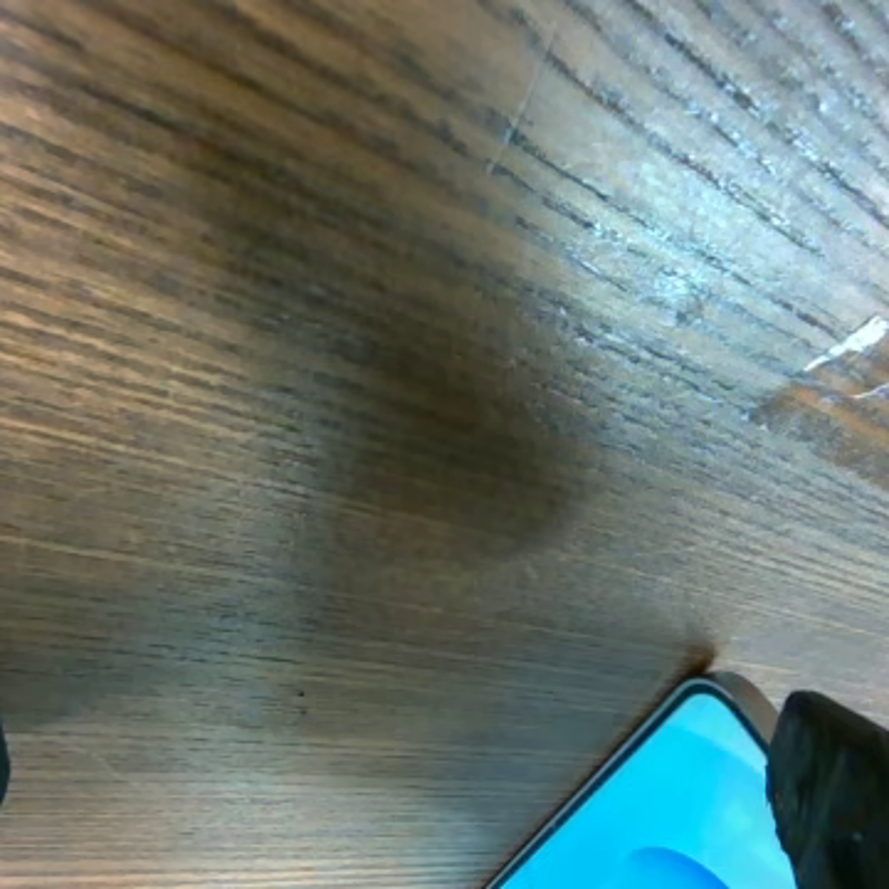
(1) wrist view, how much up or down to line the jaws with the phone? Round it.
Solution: 5 cm down.
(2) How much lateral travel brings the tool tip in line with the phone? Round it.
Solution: Looks like 5 cm to the right.
